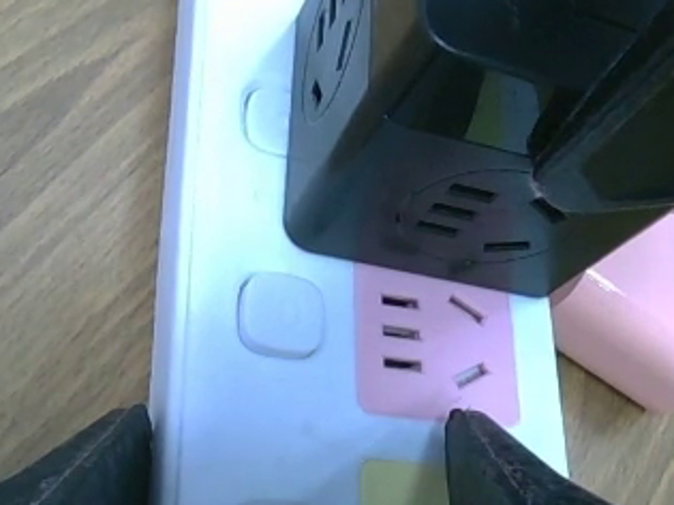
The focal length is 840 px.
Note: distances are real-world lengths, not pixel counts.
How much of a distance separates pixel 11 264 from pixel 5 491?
0.242 feet

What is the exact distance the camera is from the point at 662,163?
11.0cm

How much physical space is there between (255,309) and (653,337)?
9.5 centimetres

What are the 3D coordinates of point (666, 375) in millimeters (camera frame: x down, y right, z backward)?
(29, 76, -192)

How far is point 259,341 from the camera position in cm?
14.5

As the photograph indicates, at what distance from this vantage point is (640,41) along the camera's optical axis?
0.101 metres

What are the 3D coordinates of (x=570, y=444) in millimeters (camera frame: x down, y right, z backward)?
(45, 55, -195)

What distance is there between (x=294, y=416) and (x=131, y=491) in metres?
0.030

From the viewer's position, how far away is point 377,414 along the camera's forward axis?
0.481 ft

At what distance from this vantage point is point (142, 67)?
0.649 ft

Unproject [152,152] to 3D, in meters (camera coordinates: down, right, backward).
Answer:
(-0.022, -0.041, -0.189)

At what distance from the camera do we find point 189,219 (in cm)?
15.1

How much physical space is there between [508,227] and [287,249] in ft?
0.131

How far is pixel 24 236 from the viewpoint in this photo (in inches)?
6.66

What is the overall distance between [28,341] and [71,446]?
45 mm

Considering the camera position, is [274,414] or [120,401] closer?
[274,414]

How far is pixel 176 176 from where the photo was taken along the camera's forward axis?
0.534ft

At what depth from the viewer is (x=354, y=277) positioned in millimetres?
158

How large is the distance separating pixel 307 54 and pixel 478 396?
72mm

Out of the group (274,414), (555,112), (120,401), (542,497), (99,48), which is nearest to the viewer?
(542,497)

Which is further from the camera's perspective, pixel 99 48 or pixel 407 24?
pixel 99 48

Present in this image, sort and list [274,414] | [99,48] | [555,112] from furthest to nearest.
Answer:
1. [99,48]
2. [274,414]
3. [555,112]

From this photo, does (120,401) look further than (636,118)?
Yes
